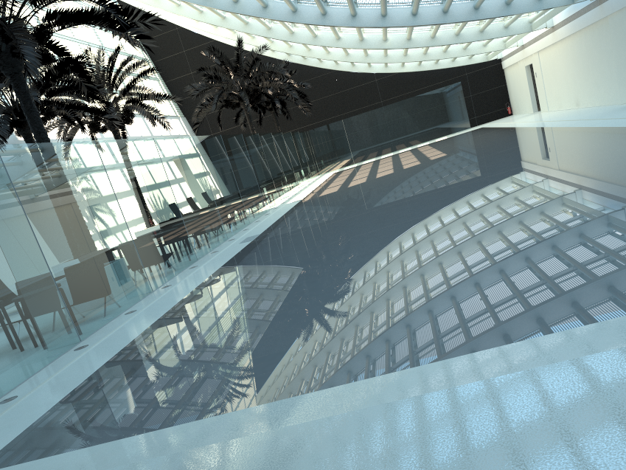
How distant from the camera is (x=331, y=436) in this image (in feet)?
11.1

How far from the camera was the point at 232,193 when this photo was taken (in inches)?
742

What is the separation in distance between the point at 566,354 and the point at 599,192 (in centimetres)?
517

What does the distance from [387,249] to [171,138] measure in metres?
7.84

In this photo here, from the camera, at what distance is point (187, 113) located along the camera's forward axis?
1660 inches

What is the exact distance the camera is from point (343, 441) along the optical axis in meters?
3.26

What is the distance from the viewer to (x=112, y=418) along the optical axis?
5.02 metres

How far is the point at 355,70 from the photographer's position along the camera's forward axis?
40146mm

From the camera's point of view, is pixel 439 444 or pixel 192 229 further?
pixel 192 229

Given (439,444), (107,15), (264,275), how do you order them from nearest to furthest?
1. (439,444)
2. (264,275)
3. (107,15)

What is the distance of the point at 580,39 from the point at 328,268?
64.0 feet

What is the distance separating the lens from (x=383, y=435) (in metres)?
3.19

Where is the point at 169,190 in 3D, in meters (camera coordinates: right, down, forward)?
(-2.98, -0.89, 13.91)

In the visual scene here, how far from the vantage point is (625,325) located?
376cm

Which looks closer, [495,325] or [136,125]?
[495,325]

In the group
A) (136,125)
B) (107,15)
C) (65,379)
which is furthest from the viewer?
(136,125)

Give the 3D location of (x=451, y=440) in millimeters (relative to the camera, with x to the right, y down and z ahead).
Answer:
(661, 964, 2931)

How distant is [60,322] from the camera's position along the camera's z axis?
8.34 metres

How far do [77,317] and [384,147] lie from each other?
1281 inches

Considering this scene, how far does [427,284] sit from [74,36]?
30034 millimetres

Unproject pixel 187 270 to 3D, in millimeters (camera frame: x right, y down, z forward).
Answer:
(-2515, 717, 13053)

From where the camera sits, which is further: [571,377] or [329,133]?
[329,133]

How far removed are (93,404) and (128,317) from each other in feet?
13.0
